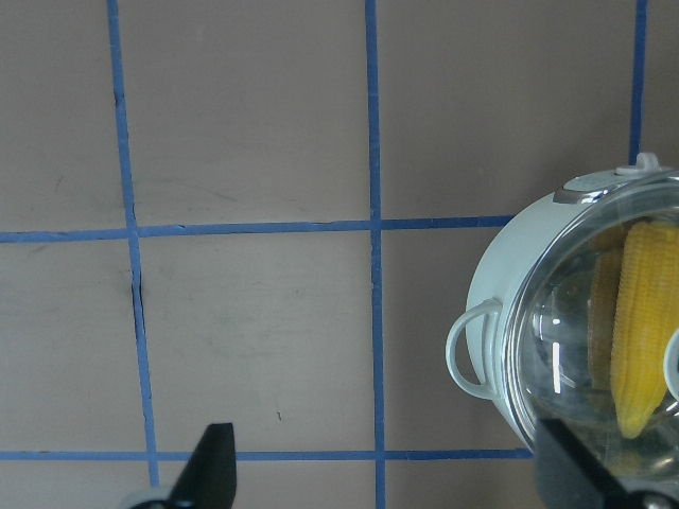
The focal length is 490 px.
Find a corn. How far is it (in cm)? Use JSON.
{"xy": [642, 350], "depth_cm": 38.6}
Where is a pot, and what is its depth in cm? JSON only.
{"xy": [499, 308], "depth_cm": 35.3}
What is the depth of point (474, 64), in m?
0.45
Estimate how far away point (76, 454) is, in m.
0.52
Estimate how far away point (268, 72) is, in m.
0.46
